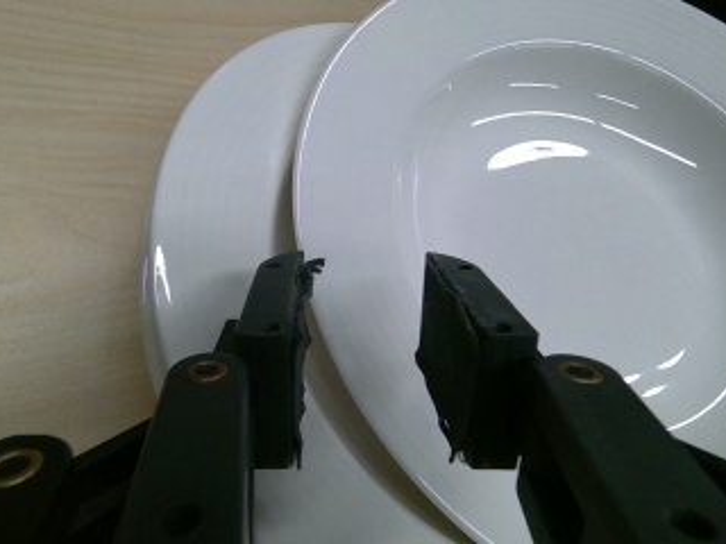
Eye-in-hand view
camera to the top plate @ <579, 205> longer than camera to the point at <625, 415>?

Yes.

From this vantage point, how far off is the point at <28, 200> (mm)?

134

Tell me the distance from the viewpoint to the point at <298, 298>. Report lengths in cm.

8.7

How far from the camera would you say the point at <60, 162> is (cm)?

14.5

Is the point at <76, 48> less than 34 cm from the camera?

Yes.

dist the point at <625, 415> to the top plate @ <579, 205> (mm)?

152

